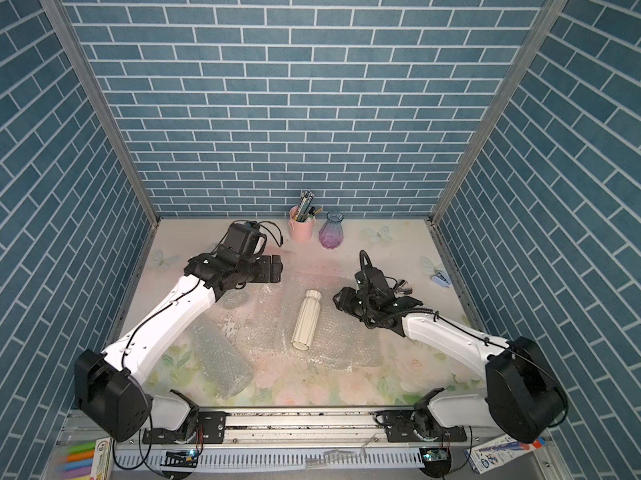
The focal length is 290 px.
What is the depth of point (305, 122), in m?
0.948
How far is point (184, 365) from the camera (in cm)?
85.8
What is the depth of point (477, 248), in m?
1.011
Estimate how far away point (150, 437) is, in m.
0.736
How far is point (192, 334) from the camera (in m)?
0.849
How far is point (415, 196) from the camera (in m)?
1.193
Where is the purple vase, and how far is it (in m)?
(331, 233), 1.072 m
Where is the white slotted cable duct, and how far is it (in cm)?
(150, 460), 71.2 cm
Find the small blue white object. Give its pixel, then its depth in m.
(441, 278), 1.031 m
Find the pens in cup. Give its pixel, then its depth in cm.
(305, 212), 110.1 cm
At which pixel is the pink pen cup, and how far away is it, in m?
(301, 231), 1.097 m
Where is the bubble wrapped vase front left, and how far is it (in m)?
(228, 372), 0.765 m
